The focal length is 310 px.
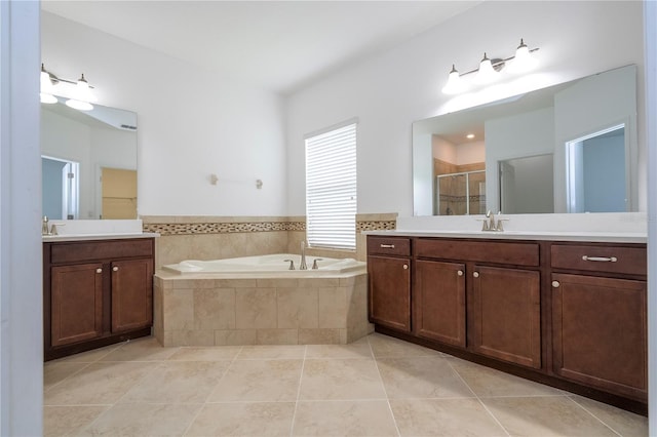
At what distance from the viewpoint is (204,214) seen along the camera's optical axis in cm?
343

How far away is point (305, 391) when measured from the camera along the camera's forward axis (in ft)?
5.89

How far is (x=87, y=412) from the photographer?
63.4 inches

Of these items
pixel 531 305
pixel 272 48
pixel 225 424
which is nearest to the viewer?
pixel 225 424

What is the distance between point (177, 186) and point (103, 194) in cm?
65

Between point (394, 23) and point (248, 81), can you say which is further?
point (248, 81)

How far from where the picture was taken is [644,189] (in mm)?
1833

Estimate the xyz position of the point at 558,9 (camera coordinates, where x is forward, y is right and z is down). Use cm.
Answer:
(213, 158, -143)

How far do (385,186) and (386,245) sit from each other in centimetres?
80

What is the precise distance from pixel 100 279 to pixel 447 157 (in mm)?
3005

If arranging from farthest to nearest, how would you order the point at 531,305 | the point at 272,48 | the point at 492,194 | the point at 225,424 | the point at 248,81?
the point at 248,81 > the point at 272,48 > the point at 492,194 > the point at 531,305 > the point at 225,424

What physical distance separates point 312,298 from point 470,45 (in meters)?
2.46

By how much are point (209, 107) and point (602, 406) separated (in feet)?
13.3

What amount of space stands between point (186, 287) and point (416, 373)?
1.83 meters

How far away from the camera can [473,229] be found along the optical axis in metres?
2.55

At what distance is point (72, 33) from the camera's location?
8.71ft

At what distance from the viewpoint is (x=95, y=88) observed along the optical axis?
2795 millimetres

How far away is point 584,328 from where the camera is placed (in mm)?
1654

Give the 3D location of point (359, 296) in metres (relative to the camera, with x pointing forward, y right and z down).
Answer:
(2.65, 0.27, 0.67)

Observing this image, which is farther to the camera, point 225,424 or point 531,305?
point 531,305

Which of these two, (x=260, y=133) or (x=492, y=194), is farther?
(x=260, y=133)

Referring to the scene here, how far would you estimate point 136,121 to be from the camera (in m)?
2.99

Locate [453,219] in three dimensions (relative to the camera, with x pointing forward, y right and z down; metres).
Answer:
(2.67, 1.07, 0.00)
